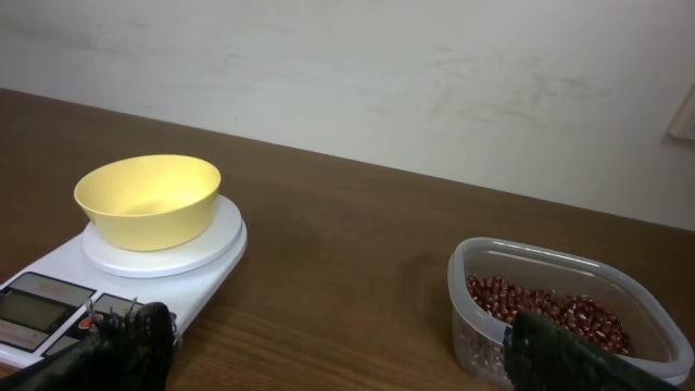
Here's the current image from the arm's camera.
How far forward of the tool tip is the bowl at 146,197, along the tool axis?
a: 26.1 centimeters b: 45.2 centimeters
a: 26.1 centimeters
How far the fingers are from the scale at 88,270?
a: 126.7 centimeters b: 30.2 centimeters c: 61.8 centimeters
b: 30.2 centimeters
Is the bowl at 146,197 leftwards compared to the claw?
a: Yes b: No
a: Yes
